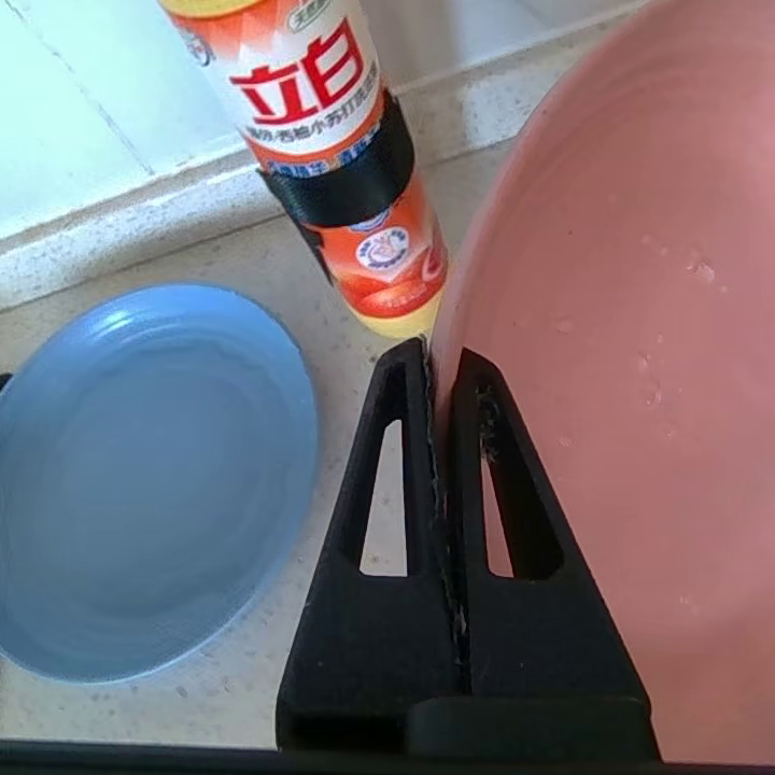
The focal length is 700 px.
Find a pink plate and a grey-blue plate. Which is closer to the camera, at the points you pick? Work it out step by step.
Pink plate: at (723, 355), depth ≈ 19.2 cm
Grey-blue plate: at (131, 484), depth ≈ 37.5 cm
Depths: 19.2 < 37.5
Closer to the camera: pink plate
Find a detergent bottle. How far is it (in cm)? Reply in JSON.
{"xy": [325, 140], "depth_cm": 24.6}
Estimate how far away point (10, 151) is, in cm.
37.9
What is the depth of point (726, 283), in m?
0.188
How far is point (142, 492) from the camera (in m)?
0.371
